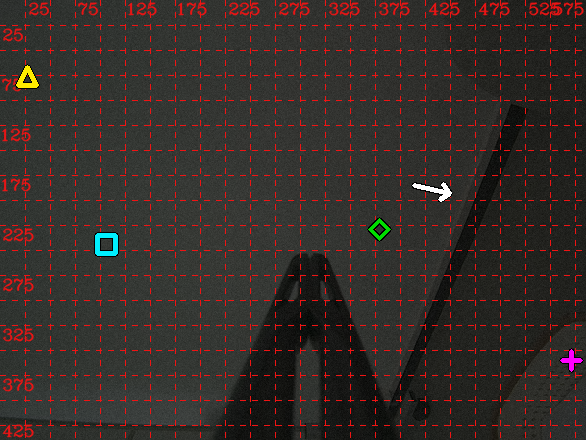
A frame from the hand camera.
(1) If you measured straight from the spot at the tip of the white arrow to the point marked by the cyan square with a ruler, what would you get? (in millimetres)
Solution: 828
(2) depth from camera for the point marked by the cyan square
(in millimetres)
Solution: 739
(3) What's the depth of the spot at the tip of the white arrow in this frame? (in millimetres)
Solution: 684
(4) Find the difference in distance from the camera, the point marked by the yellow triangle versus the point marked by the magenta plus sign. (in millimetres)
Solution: 205
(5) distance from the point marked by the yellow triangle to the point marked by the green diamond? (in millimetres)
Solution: 770
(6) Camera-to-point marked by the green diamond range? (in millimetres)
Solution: 726
